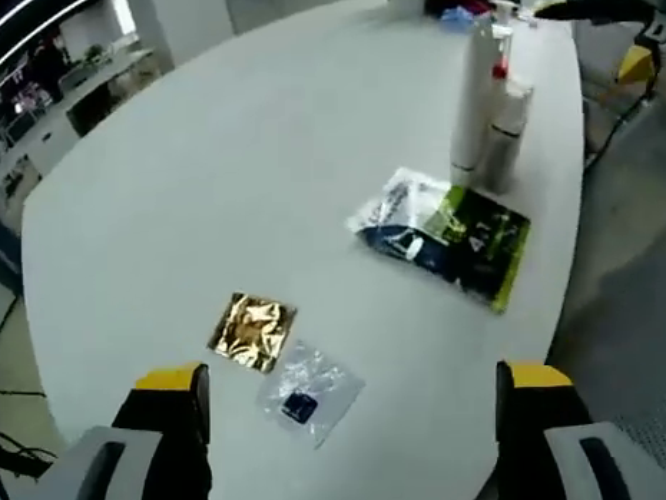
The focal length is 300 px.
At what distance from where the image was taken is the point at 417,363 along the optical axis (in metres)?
0.211

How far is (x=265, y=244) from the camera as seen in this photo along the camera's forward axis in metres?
0.299

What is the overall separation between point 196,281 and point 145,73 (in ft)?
10.461

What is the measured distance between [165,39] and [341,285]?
268.9 centimetres

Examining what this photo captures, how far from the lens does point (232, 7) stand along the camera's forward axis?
240.4 centimetres

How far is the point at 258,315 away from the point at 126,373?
160mm

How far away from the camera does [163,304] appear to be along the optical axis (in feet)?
0.904

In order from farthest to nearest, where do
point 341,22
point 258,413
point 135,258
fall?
point 341,22
point 135,258
point 258,413

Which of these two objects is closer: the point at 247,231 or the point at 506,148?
the point at 506,148

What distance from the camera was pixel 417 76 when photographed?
475 mm

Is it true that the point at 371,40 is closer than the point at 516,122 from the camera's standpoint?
No

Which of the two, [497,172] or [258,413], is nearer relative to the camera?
[258,413]

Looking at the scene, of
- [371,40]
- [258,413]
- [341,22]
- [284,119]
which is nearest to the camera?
[258,413]

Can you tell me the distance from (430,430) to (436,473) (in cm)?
3.4

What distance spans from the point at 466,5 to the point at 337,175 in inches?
35.33

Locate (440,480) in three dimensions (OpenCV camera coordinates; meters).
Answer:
(0.072, 0.162, 0.157)

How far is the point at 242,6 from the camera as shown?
7.732 feet

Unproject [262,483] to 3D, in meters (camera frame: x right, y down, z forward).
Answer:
(-0.054, 0.174, 0.173)

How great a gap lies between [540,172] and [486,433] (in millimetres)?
298

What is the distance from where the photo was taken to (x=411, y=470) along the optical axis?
16.6 cm

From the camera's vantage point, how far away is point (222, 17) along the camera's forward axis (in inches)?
81.54

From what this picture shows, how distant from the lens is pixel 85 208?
0.418m

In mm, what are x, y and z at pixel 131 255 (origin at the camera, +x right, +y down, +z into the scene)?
(-256, 10, 324)
